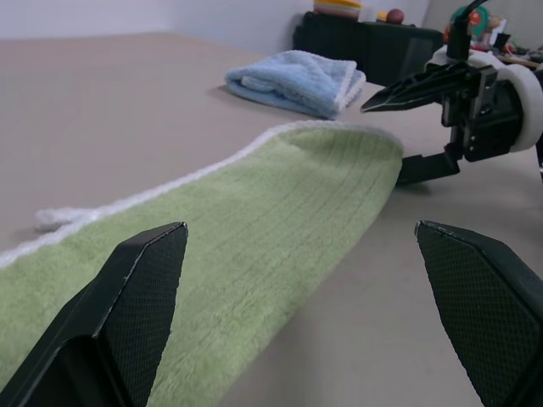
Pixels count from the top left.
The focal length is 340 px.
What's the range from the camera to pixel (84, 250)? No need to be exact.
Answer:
0.17 metres, roughly.
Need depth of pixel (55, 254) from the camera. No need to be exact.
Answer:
Its depth is about 0.17 metres.
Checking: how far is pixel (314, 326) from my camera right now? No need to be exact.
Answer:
I'd estimate 0.15 metres.
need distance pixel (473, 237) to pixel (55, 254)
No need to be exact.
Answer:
I'd say 0.18 metres.
